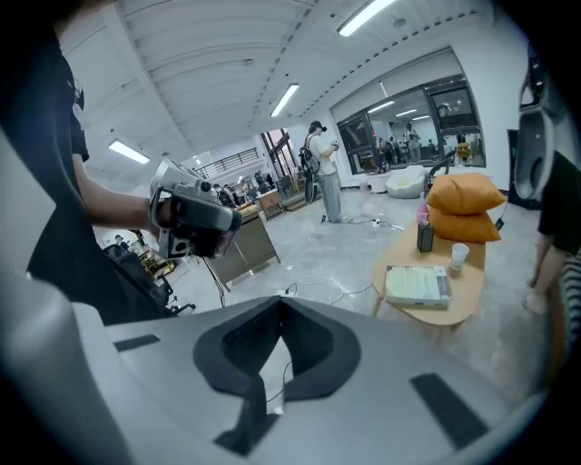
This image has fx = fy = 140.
Measured from the camera, the surface at (276, 223) is 3.48m away.
The distance from the camera to the surface at (354, 151) comes out to 3.47m.
A string stretched from the surface at (169, 152) to the surface at (354, 151) would measure 5.09m.
Measured in 3D, the distance from the surface at (276, 223) to the surface at (247, 215) is 2.03m.
